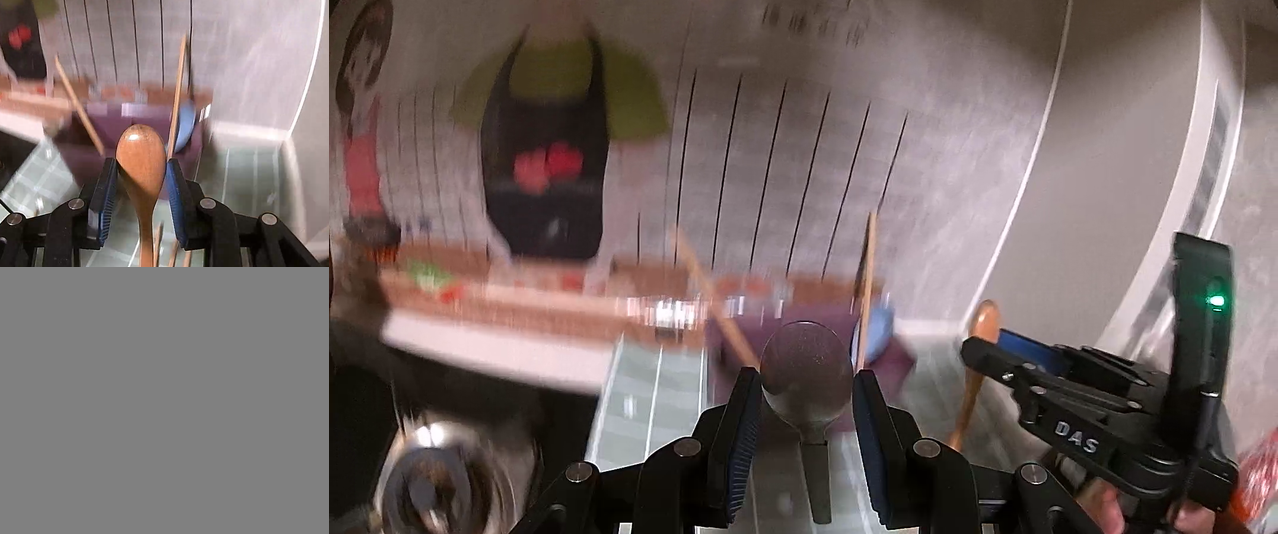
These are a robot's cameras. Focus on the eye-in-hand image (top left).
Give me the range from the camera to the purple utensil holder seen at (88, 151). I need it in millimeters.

238 millimeters

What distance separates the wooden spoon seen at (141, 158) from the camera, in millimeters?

117 millimeters

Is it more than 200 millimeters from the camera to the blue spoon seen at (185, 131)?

yes

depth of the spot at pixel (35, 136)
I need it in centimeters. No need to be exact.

40 centimeters

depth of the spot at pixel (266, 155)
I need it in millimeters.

325 millimeters

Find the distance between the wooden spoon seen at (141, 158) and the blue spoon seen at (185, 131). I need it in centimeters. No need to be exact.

16 centimeters

